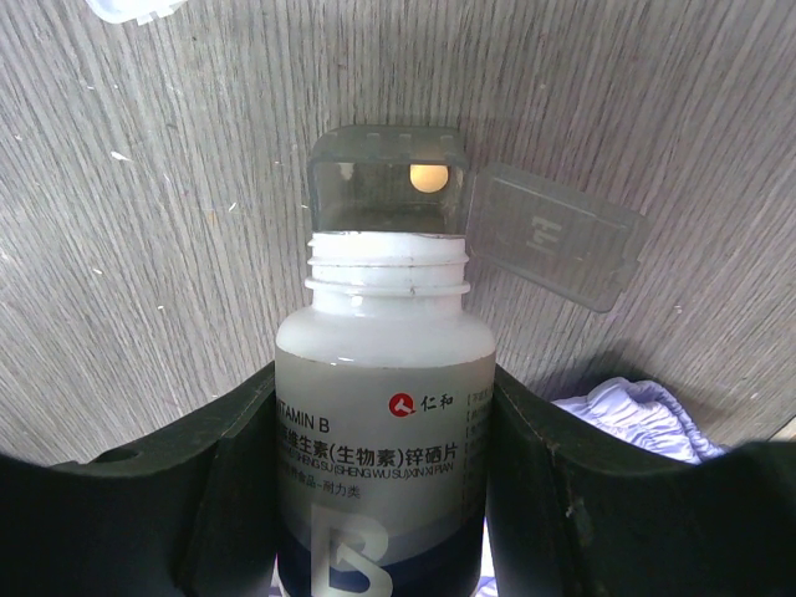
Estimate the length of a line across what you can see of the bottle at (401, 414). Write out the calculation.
True span ≈ 4.4 cm
Edge pixels: (279, 414), (488, 414)
Span in pixels = 488 - 279 = 209 px
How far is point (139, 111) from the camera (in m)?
0.126
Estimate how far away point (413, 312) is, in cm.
9.7
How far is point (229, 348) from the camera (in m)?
0.194
